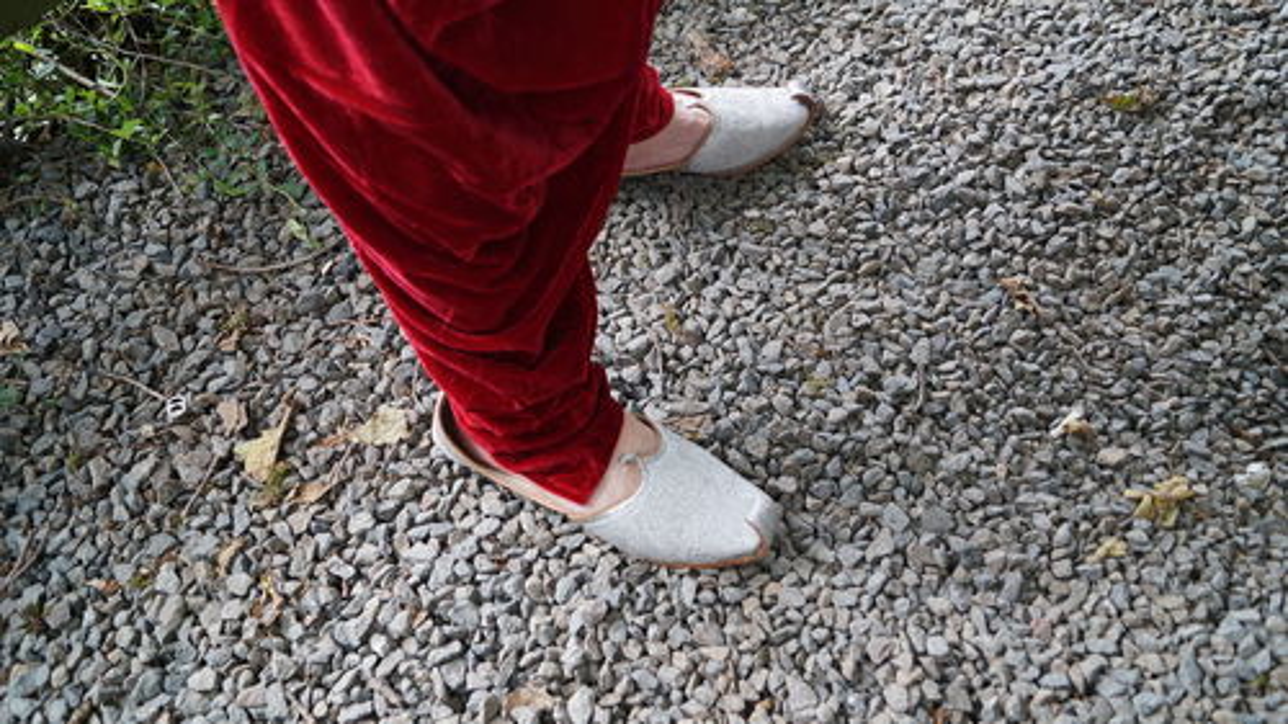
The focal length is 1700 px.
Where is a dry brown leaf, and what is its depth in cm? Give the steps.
Pixel: (264, 447)
Endpoints: (248, 472), (289, 403)
Apparent span = sqrt((289 - 248)**2 + (472 - 403)**2) = 80 px
True span ~ 6.4 cm
Depth = focal length * true span / apparent span = 1700 * 6.4 / 80 = 136.0 cm
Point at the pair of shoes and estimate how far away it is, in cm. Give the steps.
Pixel: (660, 503)
Endpoints: (434, 439), (779, 532)
Apparent span = sqrt((779 - 434)**2 + (532 - 439)**2) = 357 px
True span ~ 26.1 cm
Depth = focal length * true span / apparent span = 1700 * 26.1 / 357 = 124.3 cm
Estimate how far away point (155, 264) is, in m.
1.464
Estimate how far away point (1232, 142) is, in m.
1.426
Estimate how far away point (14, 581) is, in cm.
130.2
